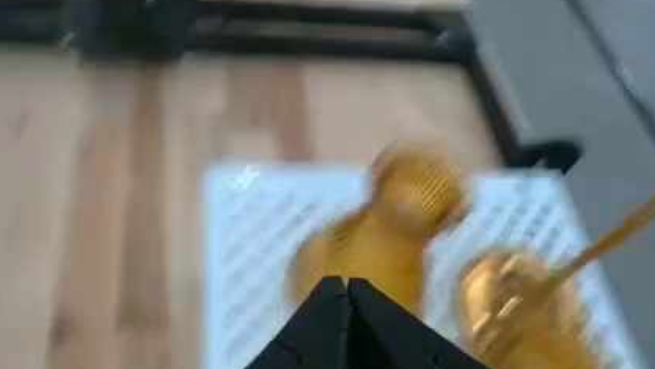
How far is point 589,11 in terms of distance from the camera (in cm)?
234.3

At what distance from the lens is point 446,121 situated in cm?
53.5

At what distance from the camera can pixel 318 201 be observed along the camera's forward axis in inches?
10.98

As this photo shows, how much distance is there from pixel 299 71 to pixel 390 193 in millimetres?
373

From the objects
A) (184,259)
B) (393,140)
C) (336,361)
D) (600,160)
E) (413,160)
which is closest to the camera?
(336,361)

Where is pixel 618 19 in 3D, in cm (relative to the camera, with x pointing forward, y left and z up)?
(234.1, -126.7, 71.8)

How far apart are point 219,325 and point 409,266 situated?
0.090 metres

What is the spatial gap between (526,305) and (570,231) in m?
0.074

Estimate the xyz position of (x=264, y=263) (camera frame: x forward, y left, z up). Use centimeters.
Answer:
(25.2, 3.1, -3.9)

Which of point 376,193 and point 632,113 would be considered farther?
point 632,113

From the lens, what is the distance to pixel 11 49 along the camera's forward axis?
0.477m

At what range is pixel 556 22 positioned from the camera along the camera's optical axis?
2255 mm

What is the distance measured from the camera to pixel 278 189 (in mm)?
279

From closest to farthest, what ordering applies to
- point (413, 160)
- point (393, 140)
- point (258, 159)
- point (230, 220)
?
point (413, 160) < point (230, 220) < point (258, 159) < point (393, 140)

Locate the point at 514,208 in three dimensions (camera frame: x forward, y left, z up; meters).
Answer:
(0.304, -0.109, -0.014)

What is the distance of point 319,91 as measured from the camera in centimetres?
52.7

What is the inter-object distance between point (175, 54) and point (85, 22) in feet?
0.284

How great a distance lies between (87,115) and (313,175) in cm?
26.8

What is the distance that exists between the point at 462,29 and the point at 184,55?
12.34 inches

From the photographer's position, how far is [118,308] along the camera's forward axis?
1.168ft

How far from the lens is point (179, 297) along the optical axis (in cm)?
37.1

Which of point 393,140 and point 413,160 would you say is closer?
point 413,160

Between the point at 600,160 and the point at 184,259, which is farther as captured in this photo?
the point at 600,160
